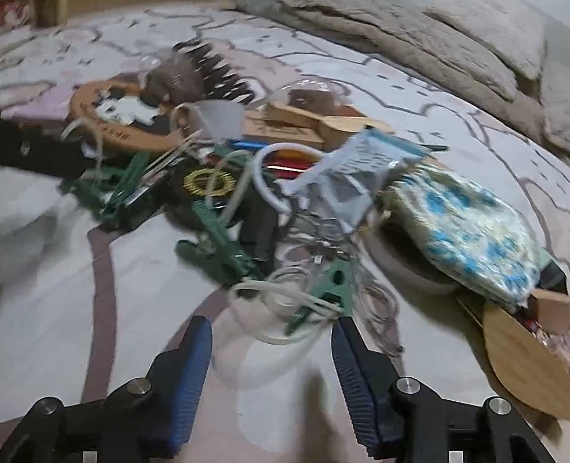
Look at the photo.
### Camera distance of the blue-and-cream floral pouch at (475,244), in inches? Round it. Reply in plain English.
Looking through the camera, the blue-and-cream floral pouch at (475,244) is about 7 in away.

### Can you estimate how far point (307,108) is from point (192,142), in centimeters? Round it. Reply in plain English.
Taking depth into account, point (192,142) and point (307,108) are 14 cm apart.

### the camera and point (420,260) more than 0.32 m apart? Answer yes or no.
no

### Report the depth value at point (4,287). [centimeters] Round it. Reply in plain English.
The range from the camera to point (4,287) is 12 cm.

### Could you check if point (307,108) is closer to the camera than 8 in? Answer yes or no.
no

